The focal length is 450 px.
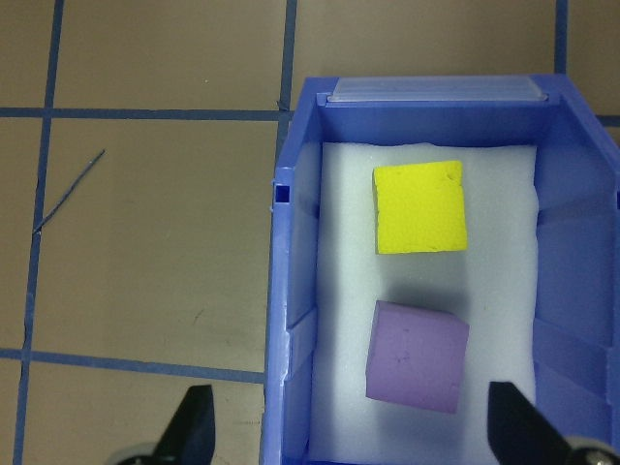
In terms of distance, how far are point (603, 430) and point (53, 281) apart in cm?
45.3

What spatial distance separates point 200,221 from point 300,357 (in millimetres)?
179

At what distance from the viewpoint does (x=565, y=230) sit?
29.9cm

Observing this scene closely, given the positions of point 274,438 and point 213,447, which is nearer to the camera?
point 213,447

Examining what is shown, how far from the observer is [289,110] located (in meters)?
0.408

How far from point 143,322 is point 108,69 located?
24.6cm

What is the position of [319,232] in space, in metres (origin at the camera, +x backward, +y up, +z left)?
(-0.360, 0.001, -0.004)

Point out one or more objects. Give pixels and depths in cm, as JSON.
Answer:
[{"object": "purple block", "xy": [417, 357], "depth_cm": 29.1}, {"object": "yellow block", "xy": [421, 207], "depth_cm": 29.4}]

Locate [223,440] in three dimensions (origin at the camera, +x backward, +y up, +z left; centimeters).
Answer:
(-39.7, -18.4, 8.0)

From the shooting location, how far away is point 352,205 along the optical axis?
0.358 meters

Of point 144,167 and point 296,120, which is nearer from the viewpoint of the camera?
point 296,120

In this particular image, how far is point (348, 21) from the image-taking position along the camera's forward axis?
0.405 meters

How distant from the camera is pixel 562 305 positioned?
0.297 meters

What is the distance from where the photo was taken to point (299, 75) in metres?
0.408

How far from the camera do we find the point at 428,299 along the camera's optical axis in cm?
34.7

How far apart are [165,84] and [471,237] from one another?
31.0 centimetres

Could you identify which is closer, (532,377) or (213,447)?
(213,447)

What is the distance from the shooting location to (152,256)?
41.6 centimetres
